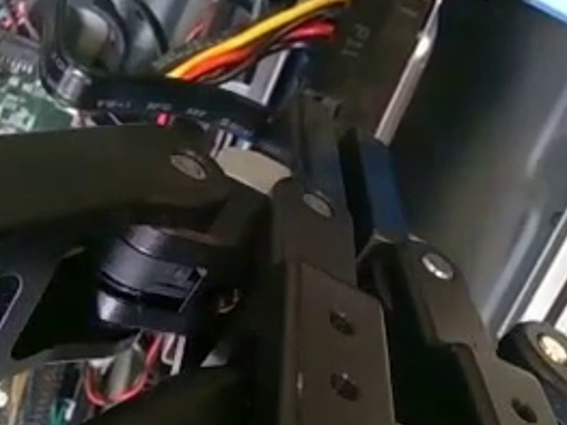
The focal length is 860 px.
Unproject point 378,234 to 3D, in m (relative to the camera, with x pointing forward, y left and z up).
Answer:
(0.126, -0.014, -0.003)

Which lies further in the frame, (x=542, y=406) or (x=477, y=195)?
(x=477, y=195)

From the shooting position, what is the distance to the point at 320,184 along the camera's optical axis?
5.08 inches

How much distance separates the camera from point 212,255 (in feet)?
0.355

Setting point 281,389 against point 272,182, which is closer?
point 281,389

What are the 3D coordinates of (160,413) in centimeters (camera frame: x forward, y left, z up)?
(8.0, 1.1, -1.9)

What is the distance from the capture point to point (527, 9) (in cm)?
24.6

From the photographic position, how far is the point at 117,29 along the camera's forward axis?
301 mm

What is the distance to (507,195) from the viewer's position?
21.9 cm

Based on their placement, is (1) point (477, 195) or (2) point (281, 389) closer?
(2) point (281, 389)

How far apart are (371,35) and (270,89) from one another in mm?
25

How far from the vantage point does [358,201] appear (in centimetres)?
13.7

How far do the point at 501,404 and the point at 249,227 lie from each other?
4.0 cm

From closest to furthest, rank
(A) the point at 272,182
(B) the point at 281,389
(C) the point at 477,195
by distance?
(B) the point at 281,389, (A) the point at 272,182, (C) the point at 477,195

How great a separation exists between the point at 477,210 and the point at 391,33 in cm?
7.1

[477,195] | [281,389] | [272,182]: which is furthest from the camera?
[477,195]

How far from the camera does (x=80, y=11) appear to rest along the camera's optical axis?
30.3 centimetres

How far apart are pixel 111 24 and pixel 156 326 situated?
21.1cm

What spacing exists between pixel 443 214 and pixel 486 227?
0.024 meters

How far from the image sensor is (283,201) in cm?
11.7

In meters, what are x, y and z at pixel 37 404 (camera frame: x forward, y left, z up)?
(0.271, 0.078, -0.061)

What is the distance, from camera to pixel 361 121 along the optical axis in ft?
0.605

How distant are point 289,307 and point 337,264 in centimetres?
1.9
